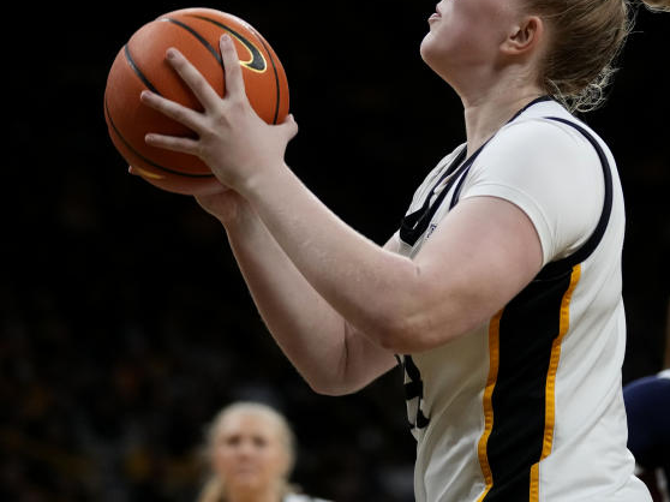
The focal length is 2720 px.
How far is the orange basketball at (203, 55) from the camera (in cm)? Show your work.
Opposite edges: (103, 95), (289, 95)
True size ~ 30.0 cm
Size in pixels = 289 - 103 = 186 px
Depth = focal length * true size / size in pixels = 2720 * 30.0 / 186 = 438.7 cm
